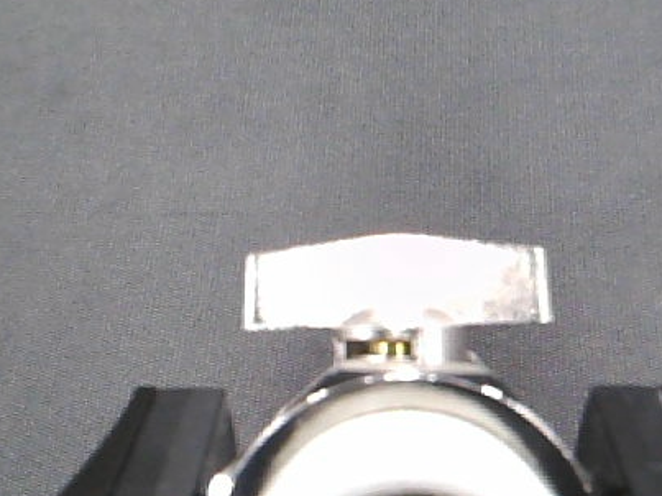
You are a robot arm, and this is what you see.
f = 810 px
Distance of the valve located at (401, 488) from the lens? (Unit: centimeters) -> 8.5
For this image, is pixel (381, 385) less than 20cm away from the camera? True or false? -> true
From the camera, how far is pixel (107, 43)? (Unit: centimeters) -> 45.4
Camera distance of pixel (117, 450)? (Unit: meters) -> 0.092
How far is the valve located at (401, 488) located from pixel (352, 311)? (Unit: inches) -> 1.2
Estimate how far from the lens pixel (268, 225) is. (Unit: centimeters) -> 38.7
